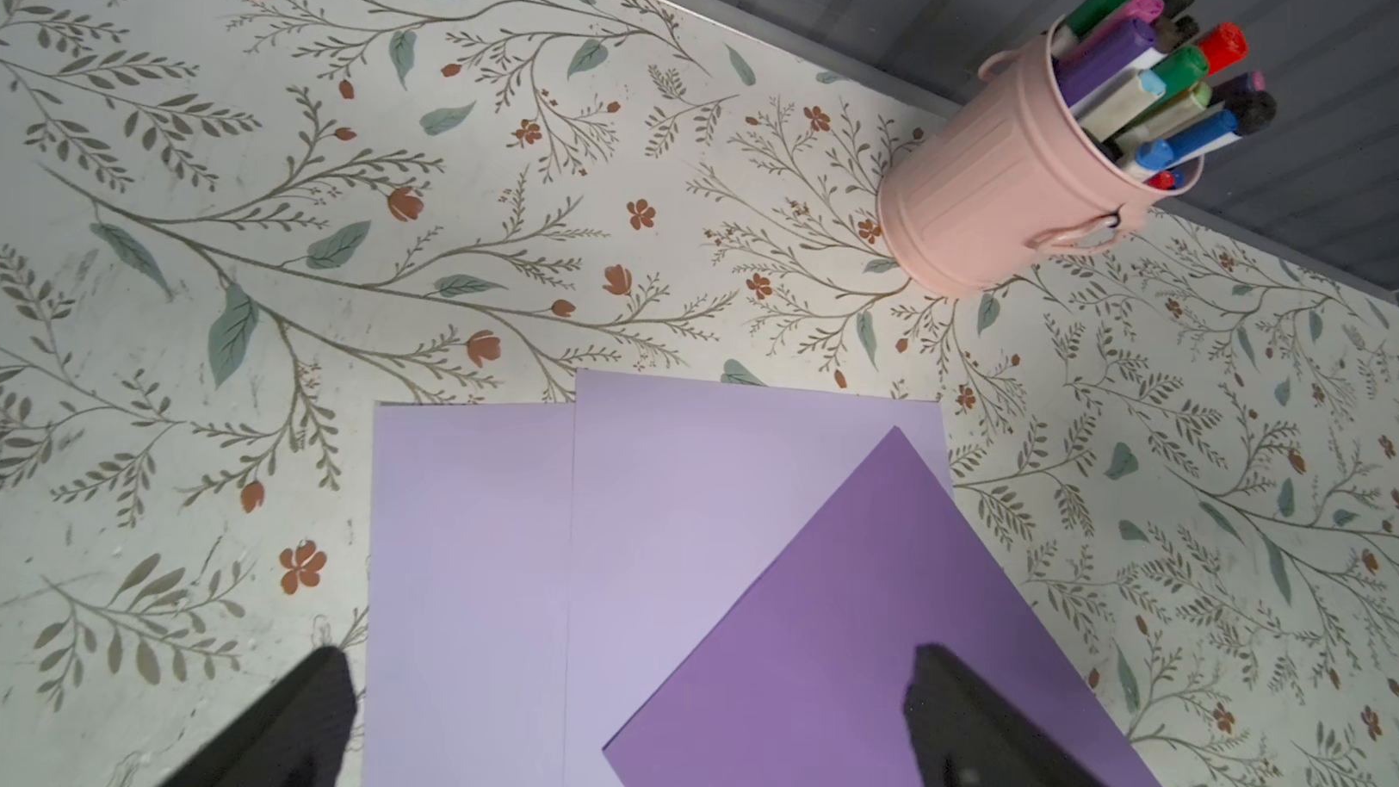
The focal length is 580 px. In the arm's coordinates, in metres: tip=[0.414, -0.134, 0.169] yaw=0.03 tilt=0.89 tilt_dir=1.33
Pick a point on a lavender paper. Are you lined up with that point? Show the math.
Lavender paper: pixel (469, 591)
Where the gripper would land if lowered vertically: (503, 621)
Error right in the picture: about -0.015 m
Error up in the picture: about 0.010 m
Picture right, in the arm's axes = (cos(yaw), sin(yaw)) = (cos(0.03), sin(0.03)) = (1.000, 0.030)
Picture up, in the arm's axes = (-sin(yaw), cos(yaw)) = (-0.030, 1.000)
Move = error right * picture right + error up * picture up = -0.015 * (1.000, 0.030) + 0.010 * (-0.030, 1.000) = (-0.015, 0.010) m
Goal = tip + move = (0.414, -0.134) + (-0.015, 0.010) = (0.399, -0.124) m
Length of the move = sqrt((-0.015)^2 + 0.010^2) = 0.018 m
Lined up (within 0.02 m)? 0.018 < 0.02, so yes
